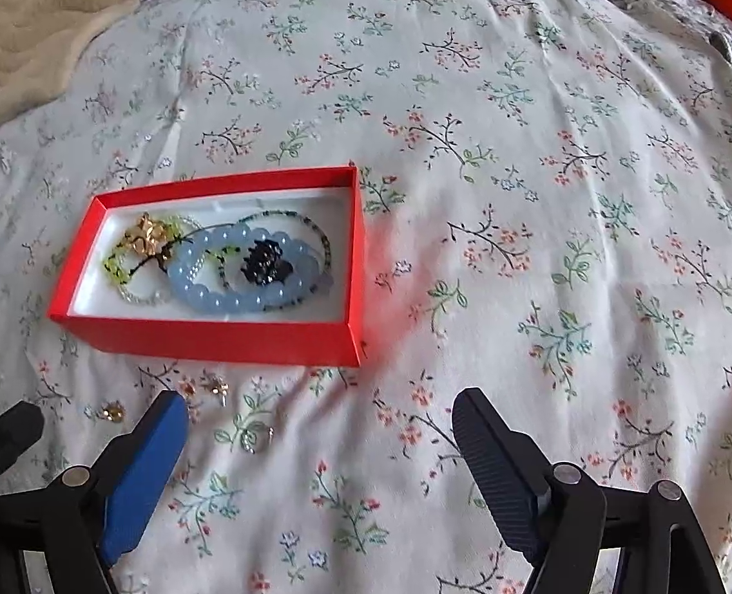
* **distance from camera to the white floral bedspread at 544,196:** 24.7 cm.
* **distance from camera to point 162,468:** 8.4 cm.
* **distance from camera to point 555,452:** 18.1 cm.
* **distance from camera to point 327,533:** 17.6 cm.
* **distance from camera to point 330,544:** 17.3 cm.
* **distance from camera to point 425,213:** 24.8 cm.
